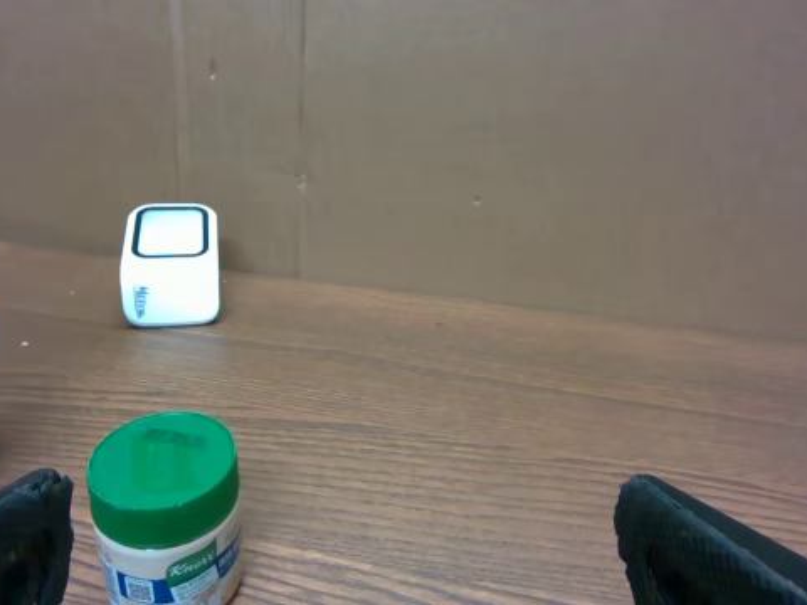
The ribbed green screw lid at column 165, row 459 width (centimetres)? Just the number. 6.1
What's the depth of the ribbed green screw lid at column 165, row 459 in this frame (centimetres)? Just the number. 24.7
